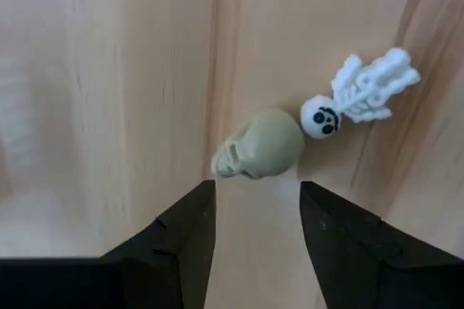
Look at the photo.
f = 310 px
From the viewpoint of someone looking back toward the camera, is the white skeleton on their right or left?
Left.
Would someone who claims the white skeleton lies right of the image centre be mistaken?
No.
